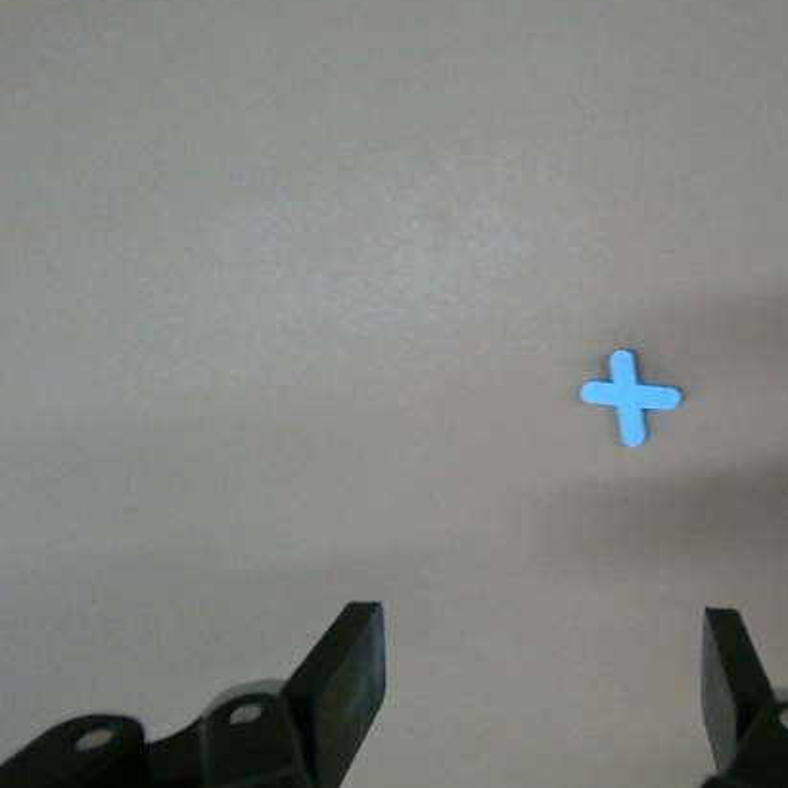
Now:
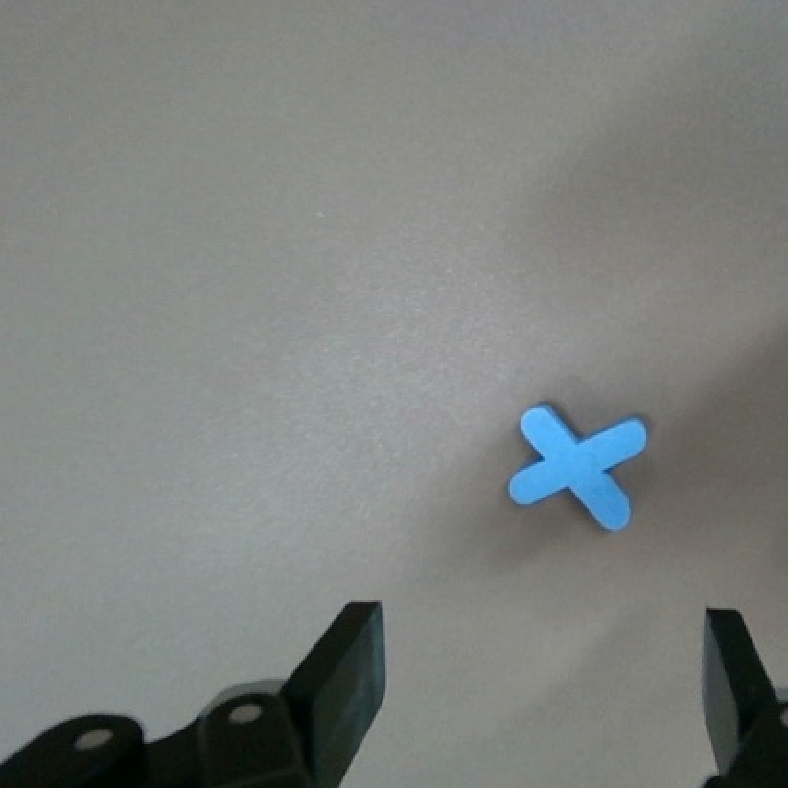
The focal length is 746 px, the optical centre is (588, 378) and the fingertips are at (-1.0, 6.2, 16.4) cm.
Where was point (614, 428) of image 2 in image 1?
[662, 388]
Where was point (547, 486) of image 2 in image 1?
[605, 398]
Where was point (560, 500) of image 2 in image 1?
[608, 410]
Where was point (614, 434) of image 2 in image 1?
[660, 391]
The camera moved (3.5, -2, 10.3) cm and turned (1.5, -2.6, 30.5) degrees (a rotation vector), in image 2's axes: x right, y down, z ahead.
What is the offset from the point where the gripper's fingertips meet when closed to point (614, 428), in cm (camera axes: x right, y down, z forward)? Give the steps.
Match in image 1: (662, 388)
Lens distortion: small
With the camera's turn undone = (662, 388) rotated by (-1.5, 2.6, -30.5) degrees = (695, 359)
Disparity in x = 695 − 614 = 81 px
Pixels from centre = 695 − 588 = 107 px
Depth = (focal length × move right − pixels from centre × move ahead) ÷ disparity = (746 × 3.5 − 107 × 10.3) ÷ 81 = (2611 − 1102.1) ÷ 81 = 1508.9 ÷ 81 = 18.6 cm
Right of the camera = (x − centre x) × depth ÷ focal length = (614 − 588) × 18.6 ÷ 746 = 0.6 cm
Down from the camera = (y − centre y) × depth ÷ focal length = (428 − 378) × 18.6 ÷ 746 = 1.2 cm
From the fingertips = (right, down, depth) − fingertips = (0.6, 1.2, 18.6) − (-1.0, 6.2, 16.4) = (1.6, -5.0, 2.2) cm
If I closed now, would that point be between the fingertips? no
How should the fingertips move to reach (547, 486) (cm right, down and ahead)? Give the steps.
Match in image 1: (605, 398)
Lens distortion: small
With the camera's turn undone = (605, 398) rotated by (-1.5, 2.6, -30.5) degrees = (650, 396)
Disparity in x = 650 − 547 = 103 px
Pixels from centre = 650 − 588 = 62 px
Depth = (focal length × move right − pixels from centre × move ahead) ÷ disparity = (746 × 3.5 − 62 × 10.3) ÷ 103 = (2611 − 638.6) ÷ 103 = 1972.4 ÷ 103 = 19.1 cm
Right of the camera = (x − centre x) × depth ÷ focal length = (547 − 588) × 19.1 ÷ 746 = -1.0 cm
Down from the camera = (y − centre y) × depth ÷ focal length = (486 − 378) × 19.1 ÷ 746 = 2.8 cm
From the fingertips = (right, down, depth) − fingertips = (-1.0, 2.8, 19.1) − (-1.0, 6.2, 16.4) = (0.0, -3.4, 2.7) cm
If I closed now, would that point be between the fingertips? no
